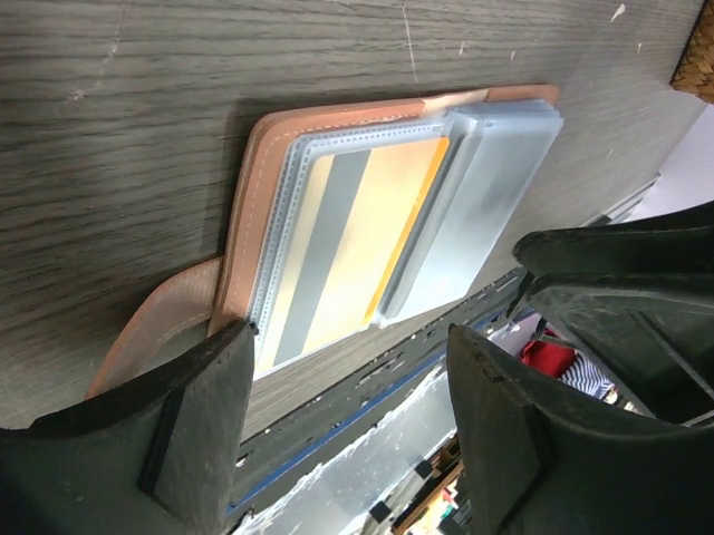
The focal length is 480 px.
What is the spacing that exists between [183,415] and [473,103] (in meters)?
0.129

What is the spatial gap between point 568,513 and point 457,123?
117 millimetres

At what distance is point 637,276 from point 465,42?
102 millimetres

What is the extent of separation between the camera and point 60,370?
0.359 feet

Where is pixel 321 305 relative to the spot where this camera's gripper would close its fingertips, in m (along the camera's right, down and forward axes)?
(-0.009, -0.006, 0.011)

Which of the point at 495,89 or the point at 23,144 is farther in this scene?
the point at 495,89

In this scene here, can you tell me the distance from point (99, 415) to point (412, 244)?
0.402 feet

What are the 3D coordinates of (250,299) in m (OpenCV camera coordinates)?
(-0.030, 0.009, 0.134)

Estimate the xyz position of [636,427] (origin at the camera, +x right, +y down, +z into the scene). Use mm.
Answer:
(38, 22, 64)

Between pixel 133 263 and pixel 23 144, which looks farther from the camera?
pixel 133 263

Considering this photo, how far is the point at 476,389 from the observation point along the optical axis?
107 mm

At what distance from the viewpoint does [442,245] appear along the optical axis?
0.190m

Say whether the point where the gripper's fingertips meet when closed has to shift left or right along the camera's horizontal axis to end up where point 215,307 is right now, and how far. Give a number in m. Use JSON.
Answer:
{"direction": "left", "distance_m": 0.036}

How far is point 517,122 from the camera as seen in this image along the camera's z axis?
16.6 centimetres

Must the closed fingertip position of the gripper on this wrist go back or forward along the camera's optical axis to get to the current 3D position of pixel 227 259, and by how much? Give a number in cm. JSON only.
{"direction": "back", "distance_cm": 2.7}

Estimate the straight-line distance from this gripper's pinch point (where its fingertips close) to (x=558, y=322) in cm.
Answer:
8.5

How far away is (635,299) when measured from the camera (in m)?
0.171

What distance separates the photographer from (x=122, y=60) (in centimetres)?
7.7

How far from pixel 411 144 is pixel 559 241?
0.096 meters

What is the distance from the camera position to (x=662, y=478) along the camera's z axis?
4.8cm

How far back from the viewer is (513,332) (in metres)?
0.600

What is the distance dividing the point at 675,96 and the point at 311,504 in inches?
18.37

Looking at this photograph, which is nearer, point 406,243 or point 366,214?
point 366,214

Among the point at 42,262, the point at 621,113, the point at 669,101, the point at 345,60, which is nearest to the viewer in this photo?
the point at 42,262

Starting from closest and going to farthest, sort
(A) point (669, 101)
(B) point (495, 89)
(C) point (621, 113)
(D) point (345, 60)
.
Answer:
(D) point (345, 60)
(B) point (495, 89)
(C) point (621, 113)
(A) point (669, 101)

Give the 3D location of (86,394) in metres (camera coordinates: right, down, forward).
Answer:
(-0.064, 0.030, 0.113)

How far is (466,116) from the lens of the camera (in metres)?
0.151
